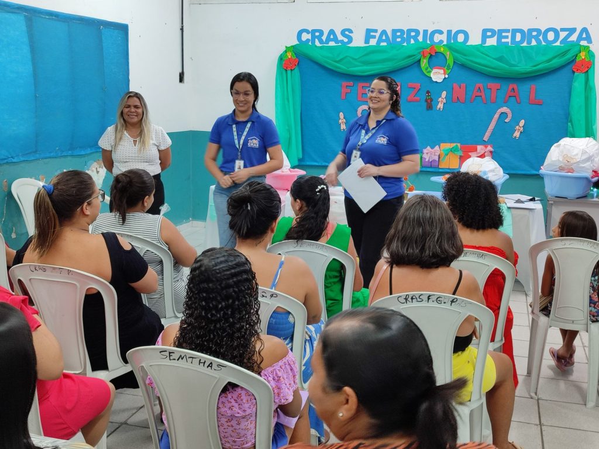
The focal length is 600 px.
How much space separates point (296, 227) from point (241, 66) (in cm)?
435

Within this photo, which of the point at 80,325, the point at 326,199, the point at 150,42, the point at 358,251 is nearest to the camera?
the point at 80,325

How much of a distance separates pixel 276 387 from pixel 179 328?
12.1 inches

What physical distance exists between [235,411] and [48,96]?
3799mm

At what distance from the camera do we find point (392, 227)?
2.17 m

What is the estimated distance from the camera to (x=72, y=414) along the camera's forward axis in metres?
1.86

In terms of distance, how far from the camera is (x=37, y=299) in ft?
7.35

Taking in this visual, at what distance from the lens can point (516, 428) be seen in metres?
2.66

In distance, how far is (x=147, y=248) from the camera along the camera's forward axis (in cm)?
268

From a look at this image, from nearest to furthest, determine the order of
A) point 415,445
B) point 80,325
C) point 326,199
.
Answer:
point 415,445, point 80,325, point 326,199

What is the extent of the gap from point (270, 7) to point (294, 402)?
543 cm

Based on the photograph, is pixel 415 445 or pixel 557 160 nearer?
pixel 415 445

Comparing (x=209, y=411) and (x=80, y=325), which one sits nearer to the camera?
(x=209, y=411)

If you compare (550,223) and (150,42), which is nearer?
(550,223)

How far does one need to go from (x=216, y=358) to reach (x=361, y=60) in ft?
16.9

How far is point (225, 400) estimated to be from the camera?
1.52 m

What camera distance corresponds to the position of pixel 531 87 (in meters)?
5.78

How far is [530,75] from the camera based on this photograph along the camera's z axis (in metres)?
5.72

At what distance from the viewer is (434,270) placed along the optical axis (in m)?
2.07

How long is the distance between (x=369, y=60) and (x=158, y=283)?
4.08 meters

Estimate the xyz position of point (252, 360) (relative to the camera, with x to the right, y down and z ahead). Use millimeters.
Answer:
(-123, 355, 1568)

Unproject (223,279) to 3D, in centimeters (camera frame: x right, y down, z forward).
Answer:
(-19, 14, 153)

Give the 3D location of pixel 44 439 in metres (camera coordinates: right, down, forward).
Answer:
(-0.55, 0.47, 1.31)
